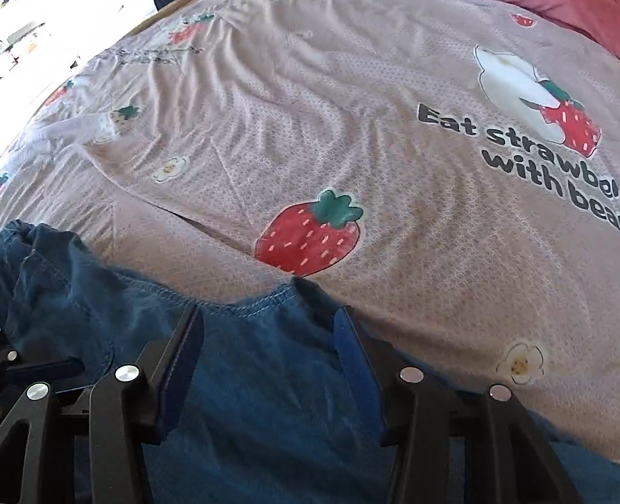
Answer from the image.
Operator: In this image, which is closer: the surface at (428, 377) or the surface at (282, 184)?
Robot: surface at (428, 377)
Operator: How far into the scene is the surface at (413, 160), counting from the camera (cm)? Just the number.
Robot: 21.3
Operator: Could you tell me how far apart the surface at (383, 212) and the surface at (282, 184) really are (cm)? Just the number.
Robot: 7.6
Operator: Work out how far the surface at (7, 330) is from the surface at (219, 118). (in cm) Just the number.
Robot: 27.2
Operator: what depth is the surface at (296, 387) at
(in cm) Just the number.
Robot: 13.9
Operator: depth of the surface at (7, 330)
(in cm) Just the number.
Robot: 15.1
